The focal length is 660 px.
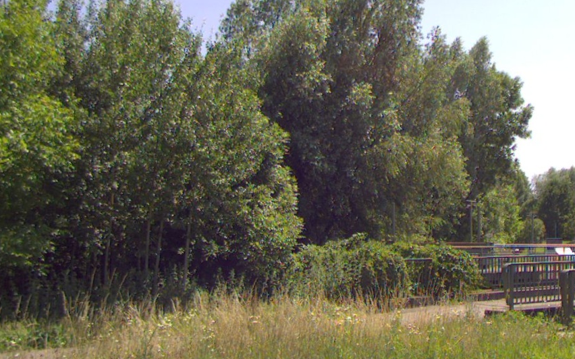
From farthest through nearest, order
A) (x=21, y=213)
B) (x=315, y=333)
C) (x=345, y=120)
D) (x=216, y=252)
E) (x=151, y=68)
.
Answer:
(x=345, y=120), (x=216, y=252), (x=21, y=213), (x=151, y=68), (x=315, y=333)

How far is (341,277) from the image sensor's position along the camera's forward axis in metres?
18.0

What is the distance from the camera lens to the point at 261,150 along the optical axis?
20.8 meters

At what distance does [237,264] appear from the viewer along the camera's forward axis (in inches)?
730

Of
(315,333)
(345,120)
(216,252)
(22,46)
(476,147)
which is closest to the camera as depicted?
(315,333)

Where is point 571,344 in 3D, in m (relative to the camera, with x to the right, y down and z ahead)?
(3.36, 1.87, 7.58)

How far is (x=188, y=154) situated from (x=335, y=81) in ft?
39.8

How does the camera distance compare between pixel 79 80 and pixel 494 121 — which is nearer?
pixel 79 80

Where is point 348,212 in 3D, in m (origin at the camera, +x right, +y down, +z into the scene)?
(2.78, 1.44, 30.01)

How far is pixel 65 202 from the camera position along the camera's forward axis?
2086cm

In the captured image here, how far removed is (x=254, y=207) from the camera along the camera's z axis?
18.5 meters

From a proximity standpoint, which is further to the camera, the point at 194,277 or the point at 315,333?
the point at 194,277

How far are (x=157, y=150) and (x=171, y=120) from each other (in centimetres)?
81

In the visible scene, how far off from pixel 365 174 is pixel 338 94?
3.59 metres

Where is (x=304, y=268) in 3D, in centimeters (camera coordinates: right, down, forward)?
(58, 283, 2191)

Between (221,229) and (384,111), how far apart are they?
41.9 feet

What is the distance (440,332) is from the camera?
26.8ft

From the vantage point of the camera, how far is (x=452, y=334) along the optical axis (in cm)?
797

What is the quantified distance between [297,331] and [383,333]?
3.18 feet

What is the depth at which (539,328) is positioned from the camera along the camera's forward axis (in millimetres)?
7957

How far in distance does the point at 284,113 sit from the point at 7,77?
16.2 m

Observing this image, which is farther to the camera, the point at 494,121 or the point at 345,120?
the point at 494,121

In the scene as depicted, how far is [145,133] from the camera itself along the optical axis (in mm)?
18639
